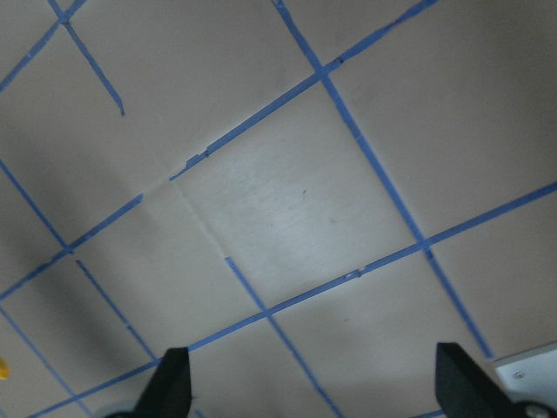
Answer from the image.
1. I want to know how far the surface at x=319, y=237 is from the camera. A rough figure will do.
about 53 cm
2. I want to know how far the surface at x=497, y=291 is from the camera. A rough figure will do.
about 50 cm
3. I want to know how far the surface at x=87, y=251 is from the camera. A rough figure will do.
about 64 cm
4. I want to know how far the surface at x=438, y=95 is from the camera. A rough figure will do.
about 44 cm
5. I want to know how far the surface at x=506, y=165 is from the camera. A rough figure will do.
about 44 cm
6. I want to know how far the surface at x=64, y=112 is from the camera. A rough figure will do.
about 56 cm
